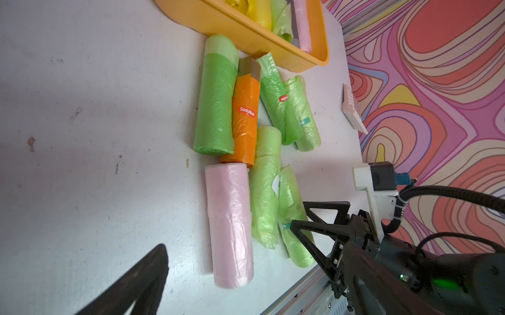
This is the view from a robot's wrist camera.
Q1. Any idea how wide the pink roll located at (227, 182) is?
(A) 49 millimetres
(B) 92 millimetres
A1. (A)

